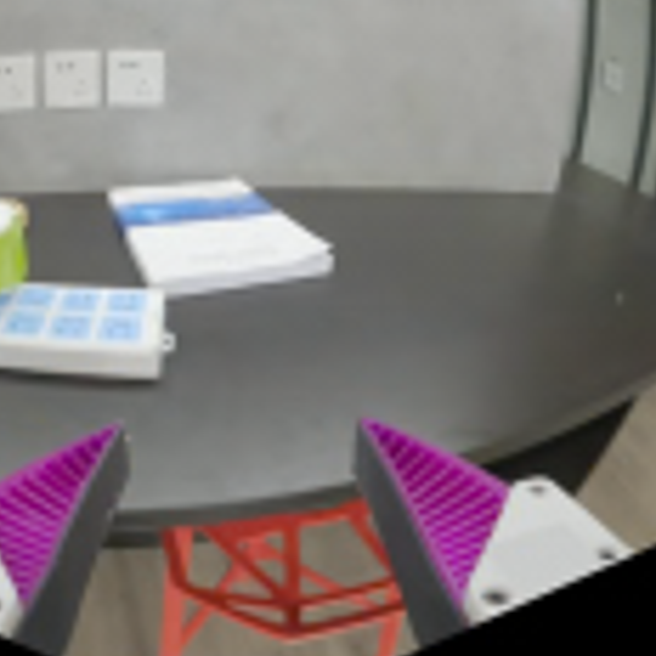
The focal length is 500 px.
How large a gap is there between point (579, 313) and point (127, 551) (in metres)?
1.22

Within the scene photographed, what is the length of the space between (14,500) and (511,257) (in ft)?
2.31

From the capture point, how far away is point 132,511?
0.28 meters

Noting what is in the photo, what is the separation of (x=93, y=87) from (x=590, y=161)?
3.62 meters

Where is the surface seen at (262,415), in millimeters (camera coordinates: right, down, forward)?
(-47, 67, 369)

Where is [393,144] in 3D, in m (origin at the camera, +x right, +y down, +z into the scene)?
(0.131, -0.334, 0.875)

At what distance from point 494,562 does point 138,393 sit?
0.33 metres

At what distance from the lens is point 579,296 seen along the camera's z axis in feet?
2.00

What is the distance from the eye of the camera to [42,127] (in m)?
0.63

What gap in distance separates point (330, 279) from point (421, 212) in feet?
1.08

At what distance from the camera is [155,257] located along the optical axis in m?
0.52

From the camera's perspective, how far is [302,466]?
0.33m

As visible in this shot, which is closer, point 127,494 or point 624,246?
point 127,494

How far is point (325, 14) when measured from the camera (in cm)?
69.9

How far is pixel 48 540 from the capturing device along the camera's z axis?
0.295 ft

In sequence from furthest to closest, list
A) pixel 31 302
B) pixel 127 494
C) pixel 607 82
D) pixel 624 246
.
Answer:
pixel 607 82 > pixel 624 246 > pixel 31 302 > pixel 127 494

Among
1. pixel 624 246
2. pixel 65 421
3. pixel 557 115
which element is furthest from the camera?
pixel 557 115

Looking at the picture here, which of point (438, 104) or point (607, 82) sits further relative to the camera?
point (607, 82)

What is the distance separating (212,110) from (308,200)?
21.7cm

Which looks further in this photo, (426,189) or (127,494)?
(426,189)

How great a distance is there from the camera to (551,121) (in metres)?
0.99

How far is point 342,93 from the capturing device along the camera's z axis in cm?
78.7

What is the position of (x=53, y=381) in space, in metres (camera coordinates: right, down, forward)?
(-0.215, 0.051, 0.353)
